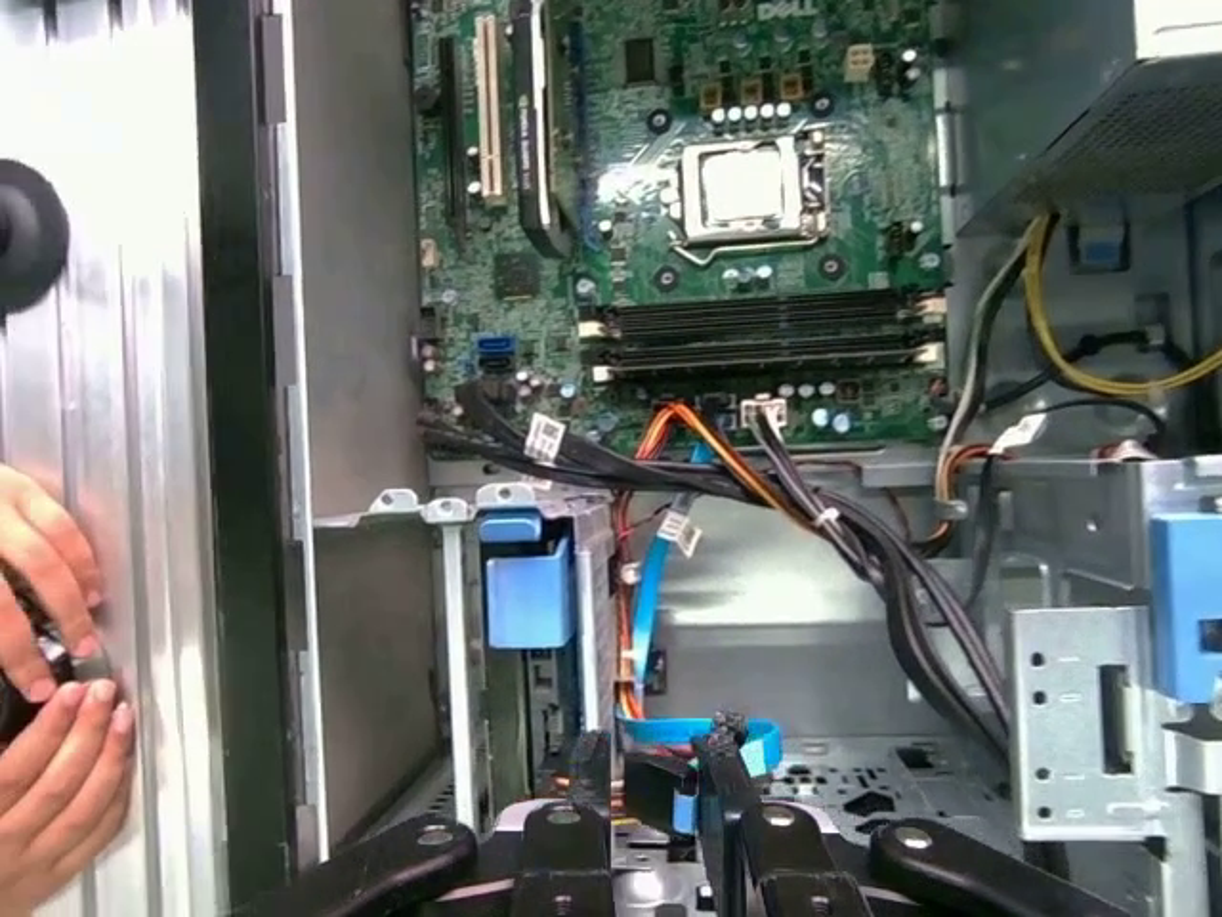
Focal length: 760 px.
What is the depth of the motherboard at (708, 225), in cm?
35.7
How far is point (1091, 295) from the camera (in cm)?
34.0
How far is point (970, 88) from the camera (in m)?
0.32
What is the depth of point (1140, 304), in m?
0.34
